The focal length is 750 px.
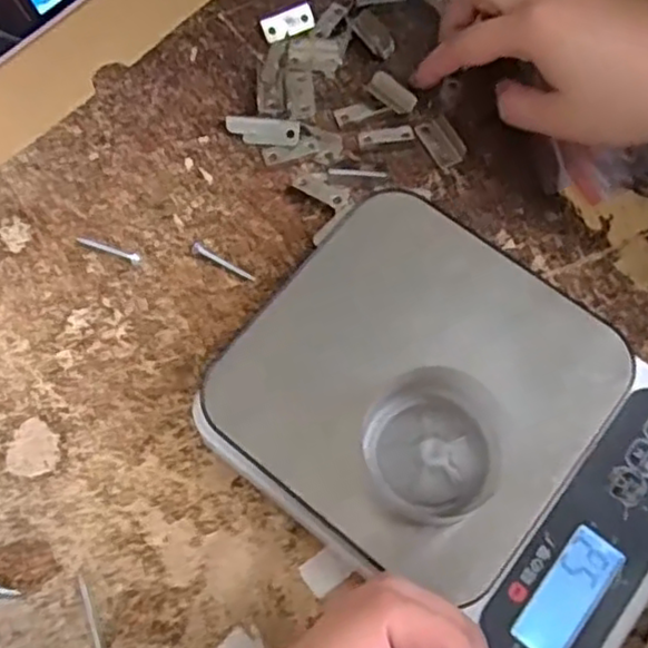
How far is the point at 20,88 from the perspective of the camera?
0.402 meters

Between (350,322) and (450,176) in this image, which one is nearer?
(350,322)

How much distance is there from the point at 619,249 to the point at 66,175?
28.1 cm

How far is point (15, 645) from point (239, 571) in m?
0.094

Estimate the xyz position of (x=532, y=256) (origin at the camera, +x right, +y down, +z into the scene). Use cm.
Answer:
(10.2, -3.3, 36.9)

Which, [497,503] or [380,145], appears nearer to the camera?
[497,503]

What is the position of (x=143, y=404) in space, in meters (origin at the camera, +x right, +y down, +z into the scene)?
(-0.083, 0.037, 0.339)

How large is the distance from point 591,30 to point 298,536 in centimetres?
25.2

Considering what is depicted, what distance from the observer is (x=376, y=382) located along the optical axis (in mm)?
304

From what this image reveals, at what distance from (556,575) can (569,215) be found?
0.577 feet

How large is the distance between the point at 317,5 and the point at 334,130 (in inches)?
3.40

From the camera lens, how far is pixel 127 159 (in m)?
0.385

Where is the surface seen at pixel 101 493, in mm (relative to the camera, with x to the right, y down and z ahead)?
(-97, 74, 324)

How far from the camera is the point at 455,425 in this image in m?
0.301

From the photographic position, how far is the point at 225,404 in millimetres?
303

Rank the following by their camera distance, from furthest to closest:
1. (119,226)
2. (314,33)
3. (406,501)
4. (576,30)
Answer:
(314,33)
(119,226)
(576,30)
(406,501)

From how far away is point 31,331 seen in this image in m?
0.350

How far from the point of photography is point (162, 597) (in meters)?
0.310

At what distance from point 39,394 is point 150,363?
0.171 feet

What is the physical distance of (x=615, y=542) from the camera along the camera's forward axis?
0.303 metres

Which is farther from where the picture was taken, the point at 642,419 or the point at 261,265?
the point at 261,265

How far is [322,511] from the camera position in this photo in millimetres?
291

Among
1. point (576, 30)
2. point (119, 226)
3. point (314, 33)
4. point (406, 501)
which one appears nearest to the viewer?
point (406, 501)
